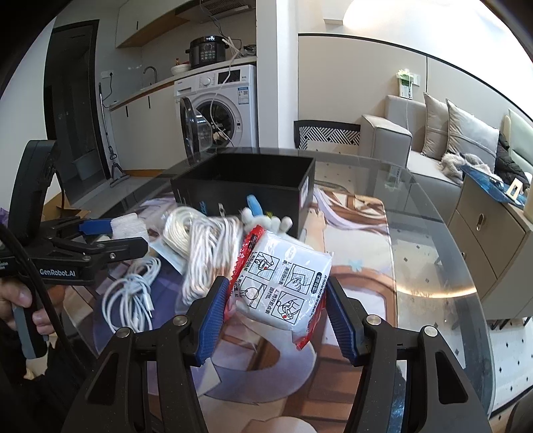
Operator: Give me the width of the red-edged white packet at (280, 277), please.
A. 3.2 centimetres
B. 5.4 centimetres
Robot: B
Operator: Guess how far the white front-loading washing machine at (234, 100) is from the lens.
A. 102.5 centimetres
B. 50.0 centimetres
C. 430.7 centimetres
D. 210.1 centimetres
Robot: A
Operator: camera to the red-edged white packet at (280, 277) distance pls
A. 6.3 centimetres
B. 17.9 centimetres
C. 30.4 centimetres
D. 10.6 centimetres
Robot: D
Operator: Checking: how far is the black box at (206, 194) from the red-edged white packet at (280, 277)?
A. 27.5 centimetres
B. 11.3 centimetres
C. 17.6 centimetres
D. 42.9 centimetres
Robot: C
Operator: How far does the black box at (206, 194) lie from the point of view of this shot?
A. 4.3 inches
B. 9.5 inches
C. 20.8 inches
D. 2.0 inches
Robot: B
